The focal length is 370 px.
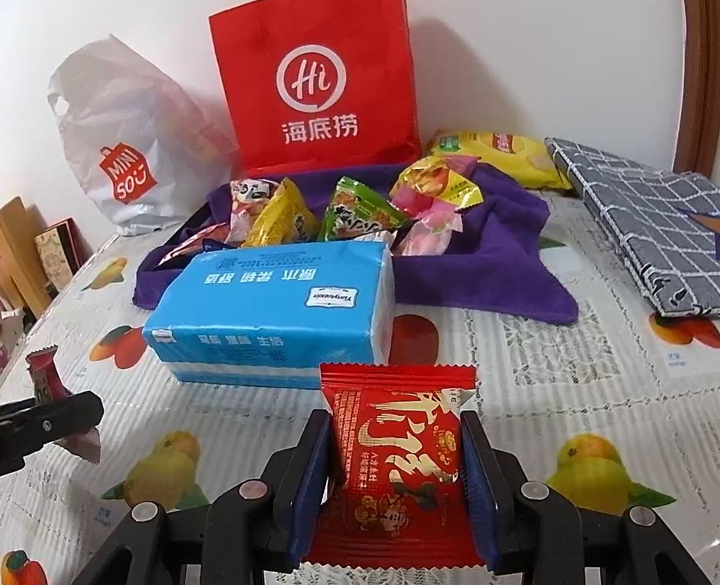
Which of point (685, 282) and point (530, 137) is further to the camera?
point (530, 137)

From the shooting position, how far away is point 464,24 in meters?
0.399

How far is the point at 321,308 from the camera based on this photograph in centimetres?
19.3

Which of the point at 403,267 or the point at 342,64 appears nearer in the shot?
the point at 403,267

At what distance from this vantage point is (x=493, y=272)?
0.244 meters

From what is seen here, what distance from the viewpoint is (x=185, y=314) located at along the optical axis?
210mm

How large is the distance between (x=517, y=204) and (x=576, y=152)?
179 mm

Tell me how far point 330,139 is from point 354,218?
0.167 metres

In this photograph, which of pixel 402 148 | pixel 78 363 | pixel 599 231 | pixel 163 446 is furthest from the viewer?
pixel 402 148

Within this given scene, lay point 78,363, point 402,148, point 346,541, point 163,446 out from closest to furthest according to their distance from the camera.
point 346,541 → point 163,446 → point 78,363 → point 402,148

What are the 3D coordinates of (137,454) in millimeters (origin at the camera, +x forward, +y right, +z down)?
(196, -152, 102)

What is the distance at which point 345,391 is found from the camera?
11.7 centimetres

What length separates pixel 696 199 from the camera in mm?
321

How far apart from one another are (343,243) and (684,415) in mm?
249

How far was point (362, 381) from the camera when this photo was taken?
120 millimetres

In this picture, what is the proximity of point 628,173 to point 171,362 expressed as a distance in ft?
1.854

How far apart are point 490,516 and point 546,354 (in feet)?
0.584

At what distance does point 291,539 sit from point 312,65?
1.412 feet

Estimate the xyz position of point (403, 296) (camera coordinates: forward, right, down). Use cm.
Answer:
(27.0, 3.2, 0.3)

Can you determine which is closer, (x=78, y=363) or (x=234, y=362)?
(x=234, y=362)

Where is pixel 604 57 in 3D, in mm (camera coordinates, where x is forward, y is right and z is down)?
(374, 344, -362)

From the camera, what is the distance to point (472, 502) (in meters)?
0.078

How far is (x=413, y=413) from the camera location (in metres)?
0.105
